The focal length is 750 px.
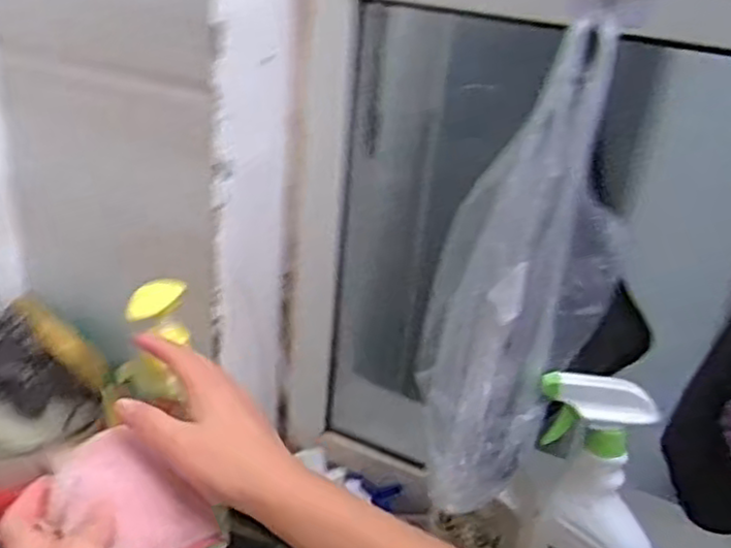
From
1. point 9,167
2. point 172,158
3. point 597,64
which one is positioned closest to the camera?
point 597,64

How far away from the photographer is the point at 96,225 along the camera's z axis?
68.7 cm

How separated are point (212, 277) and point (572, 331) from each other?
0.305 metres

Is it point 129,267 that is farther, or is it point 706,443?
point 129,267

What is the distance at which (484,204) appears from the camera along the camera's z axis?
563 mm

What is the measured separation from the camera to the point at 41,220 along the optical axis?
70.9 centimetres

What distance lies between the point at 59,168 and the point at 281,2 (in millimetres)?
248

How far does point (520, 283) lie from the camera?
0.545 metres

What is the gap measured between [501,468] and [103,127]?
435 millimetres

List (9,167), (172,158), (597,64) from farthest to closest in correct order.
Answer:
1. (9,167)
2. (172,158)
3. (597,64)

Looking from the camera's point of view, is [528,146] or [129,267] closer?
[528,146]

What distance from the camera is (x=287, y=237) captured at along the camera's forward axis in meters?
0.725

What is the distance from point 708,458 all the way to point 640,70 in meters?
0.463

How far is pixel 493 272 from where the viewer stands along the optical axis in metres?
0.554

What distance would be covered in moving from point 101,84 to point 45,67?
55mm

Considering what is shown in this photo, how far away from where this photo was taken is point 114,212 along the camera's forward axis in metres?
0.676

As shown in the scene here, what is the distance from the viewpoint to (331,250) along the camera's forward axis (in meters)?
0.718

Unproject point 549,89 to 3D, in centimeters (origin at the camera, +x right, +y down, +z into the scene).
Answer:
(12.6, -12.5, 52.3)

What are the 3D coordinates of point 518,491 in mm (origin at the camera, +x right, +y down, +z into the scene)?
(126, 180, 610)

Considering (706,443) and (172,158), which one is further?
(172,158)

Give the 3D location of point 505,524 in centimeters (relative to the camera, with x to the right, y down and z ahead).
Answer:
(11.4, 20.4, 60.0)

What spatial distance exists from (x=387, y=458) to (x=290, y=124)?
354 mm

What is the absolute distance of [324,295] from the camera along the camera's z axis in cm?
74.0
